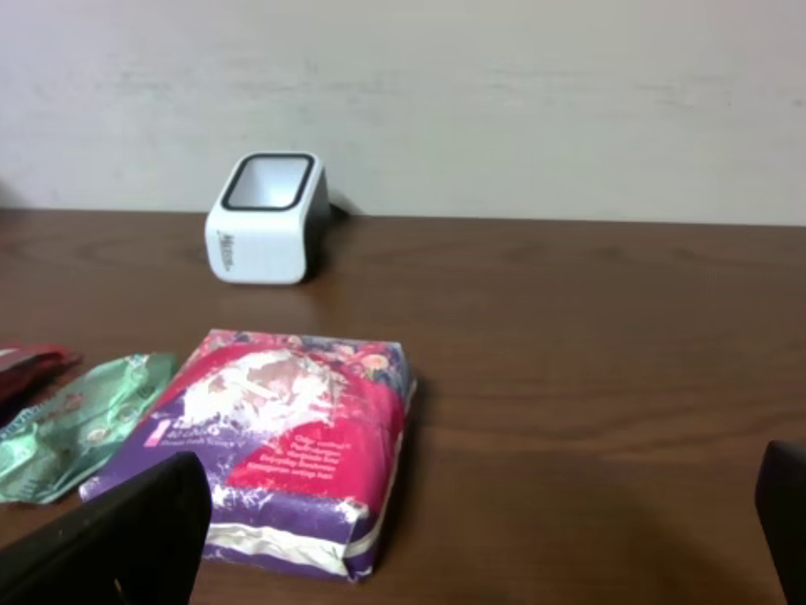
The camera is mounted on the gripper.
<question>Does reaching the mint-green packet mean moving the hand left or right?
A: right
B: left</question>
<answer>B</answer>
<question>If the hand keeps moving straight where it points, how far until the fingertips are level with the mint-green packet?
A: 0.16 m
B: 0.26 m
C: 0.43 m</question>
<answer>A</answer>
